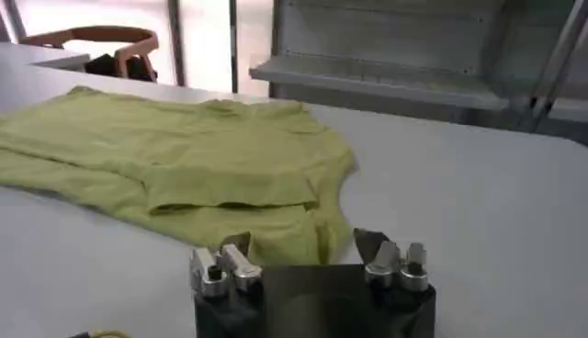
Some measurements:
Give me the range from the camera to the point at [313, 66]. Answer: Maybe 121.9 centimeters.
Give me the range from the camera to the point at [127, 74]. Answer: Maybe 145.2 centimeters.
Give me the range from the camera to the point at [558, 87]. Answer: Maybe 84.5 centimeters.
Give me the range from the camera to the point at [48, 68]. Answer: Maybe 71.4 centimeters.
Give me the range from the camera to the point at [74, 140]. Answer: Maybe 39.2 centimeters.
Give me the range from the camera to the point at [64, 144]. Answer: Maybe 38.0 centimeters.
